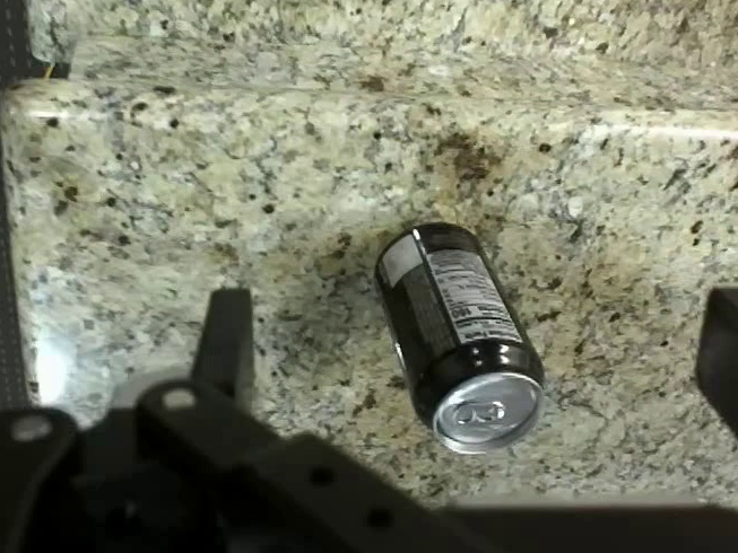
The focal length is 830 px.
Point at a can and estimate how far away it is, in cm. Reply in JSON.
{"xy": [470, 360], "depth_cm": 38.3}
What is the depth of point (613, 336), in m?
0.559
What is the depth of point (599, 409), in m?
0.603
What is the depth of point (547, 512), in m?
0.095
